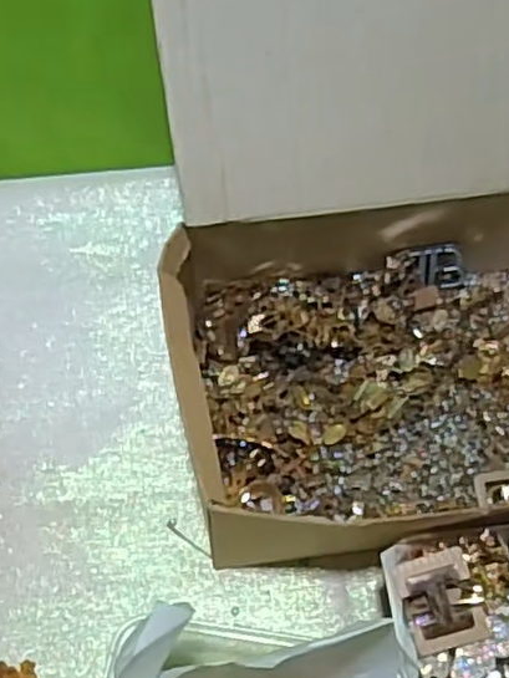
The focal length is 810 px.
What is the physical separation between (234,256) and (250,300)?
4.2 cm

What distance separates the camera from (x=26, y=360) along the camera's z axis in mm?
581

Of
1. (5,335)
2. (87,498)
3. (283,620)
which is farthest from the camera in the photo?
(5,335)

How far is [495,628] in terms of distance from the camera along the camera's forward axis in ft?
1.384

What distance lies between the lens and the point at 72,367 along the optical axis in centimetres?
58.0

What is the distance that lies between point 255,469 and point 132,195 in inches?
9.83

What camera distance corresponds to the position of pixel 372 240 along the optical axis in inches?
22.10

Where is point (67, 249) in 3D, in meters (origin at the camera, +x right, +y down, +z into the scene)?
(-0.139, -0.063, 0.632)

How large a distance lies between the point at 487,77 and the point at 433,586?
30.3cm

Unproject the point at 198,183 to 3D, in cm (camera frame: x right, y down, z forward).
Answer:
(-3.3, -8.8, 50.2)

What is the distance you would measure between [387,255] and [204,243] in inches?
5.26

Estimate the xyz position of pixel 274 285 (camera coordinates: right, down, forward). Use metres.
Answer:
(0.014, -0.034, 0.580)

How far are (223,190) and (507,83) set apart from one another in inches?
7.13

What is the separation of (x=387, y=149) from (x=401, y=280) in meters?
0.104

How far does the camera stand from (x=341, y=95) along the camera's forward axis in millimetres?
513

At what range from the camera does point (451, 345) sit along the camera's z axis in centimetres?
56.4

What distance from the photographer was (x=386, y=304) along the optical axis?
1.912 ft

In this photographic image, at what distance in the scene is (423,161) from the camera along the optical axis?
1.689 ft

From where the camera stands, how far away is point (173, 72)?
0.498 meters

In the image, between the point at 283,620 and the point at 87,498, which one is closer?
the point at 283,620

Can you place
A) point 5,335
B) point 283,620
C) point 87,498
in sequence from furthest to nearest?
point 5,335
point 87,498
point 283,620

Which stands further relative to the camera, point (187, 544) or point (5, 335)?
point (5, 335)
